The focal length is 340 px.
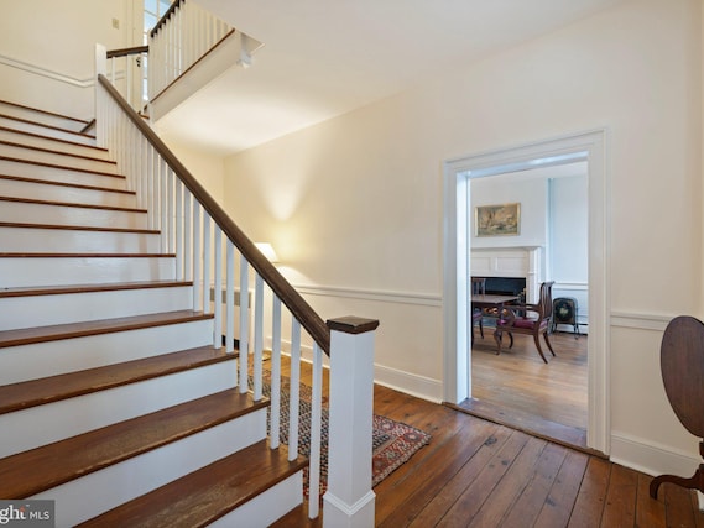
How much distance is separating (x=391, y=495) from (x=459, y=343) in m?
1.31

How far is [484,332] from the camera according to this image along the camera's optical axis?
5.48 metres

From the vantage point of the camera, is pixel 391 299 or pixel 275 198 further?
pixel 275 198

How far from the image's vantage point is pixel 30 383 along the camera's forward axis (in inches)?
56.3

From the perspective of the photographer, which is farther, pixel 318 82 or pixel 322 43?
pixel 318 82

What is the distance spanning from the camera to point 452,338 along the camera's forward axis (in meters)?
2.69

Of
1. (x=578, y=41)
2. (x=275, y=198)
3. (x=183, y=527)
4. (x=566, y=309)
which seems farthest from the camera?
(x=566, y=309)

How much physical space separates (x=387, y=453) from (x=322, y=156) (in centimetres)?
284

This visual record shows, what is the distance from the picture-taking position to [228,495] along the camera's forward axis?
1.27 meters

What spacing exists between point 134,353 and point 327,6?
86.5 inches

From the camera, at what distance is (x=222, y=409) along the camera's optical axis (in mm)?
1553

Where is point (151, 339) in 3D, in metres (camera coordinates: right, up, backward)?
(-1.02, -0.39, -1.78)

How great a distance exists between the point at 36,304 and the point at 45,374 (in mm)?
383

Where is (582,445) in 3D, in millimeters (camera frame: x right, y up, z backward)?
(1446, -1140, -2068)

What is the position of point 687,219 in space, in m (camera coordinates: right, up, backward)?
(1.79, 0.24, -1.74)

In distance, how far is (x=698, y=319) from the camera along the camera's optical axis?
5.21 ft

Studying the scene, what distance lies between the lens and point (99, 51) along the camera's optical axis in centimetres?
340

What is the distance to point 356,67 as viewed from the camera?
262 centimetres

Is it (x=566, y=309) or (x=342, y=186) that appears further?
(x=566, y=309)

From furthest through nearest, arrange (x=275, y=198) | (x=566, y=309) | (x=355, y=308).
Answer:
1. (x=566, y=309)
2. (x=275, y=198)
3. (x=355, y=308)

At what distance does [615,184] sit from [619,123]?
36cm

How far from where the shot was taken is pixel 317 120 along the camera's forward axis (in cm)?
362

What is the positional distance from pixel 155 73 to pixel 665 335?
15.9ft
